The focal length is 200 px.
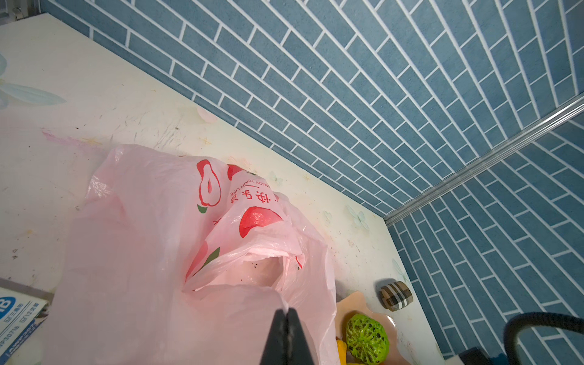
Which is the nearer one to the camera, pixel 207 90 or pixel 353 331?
pixel 353 331

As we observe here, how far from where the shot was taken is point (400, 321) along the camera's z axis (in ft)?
1.820

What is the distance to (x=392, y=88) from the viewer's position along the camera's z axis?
0.540 m

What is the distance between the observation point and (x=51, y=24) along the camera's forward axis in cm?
38.2

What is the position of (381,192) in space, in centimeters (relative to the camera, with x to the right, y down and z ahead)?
(39.0, -1.3, 83.8)

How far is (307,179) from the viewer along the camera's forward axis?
2.172 feet

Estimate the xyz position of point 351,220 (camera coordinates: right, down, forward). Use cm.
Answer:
(22.4, 8.1, 69.9)

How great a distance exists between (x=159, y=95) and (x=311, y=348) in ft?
1.734

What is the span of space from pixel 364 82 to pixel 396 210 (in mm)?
591

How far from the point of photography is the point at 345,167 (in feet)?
2.403

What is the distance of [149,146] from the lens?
36.5 centimetres

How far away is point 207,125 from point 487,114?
79.7 centimetres

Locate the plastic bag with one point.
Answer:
(142, 237)

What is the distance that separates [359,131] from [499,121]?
0.427 meters

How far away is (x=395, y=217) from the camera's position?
92.3 cm

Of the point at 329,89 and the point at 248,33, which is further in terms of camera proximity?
the point at 329,89

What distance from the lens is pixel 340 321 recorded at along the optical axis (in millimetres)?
360

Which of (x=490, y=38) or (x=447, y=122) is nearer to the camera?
(x=490, y=38)
